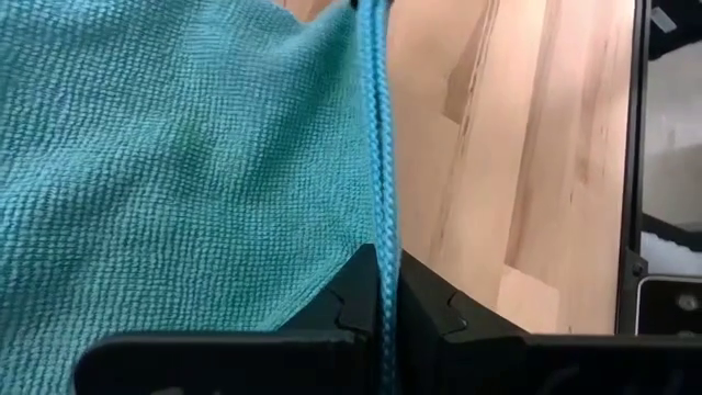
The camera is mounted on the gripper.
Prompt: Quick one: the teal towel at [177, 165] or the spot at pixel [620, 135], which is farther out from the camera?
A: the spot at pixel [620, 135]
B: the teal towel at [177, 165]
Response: A

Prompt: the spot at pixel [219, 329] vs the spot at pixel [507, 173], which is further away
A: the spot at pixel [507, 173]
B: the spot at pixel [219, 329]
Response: A

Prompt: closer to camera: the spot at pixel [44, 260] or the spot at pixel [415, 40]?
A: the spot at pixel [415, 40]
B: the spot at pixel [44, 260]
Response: B

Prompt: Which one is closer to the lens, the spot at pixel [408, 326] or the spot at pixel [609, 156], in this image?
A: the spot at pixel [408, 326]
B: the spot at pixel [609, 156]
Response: A

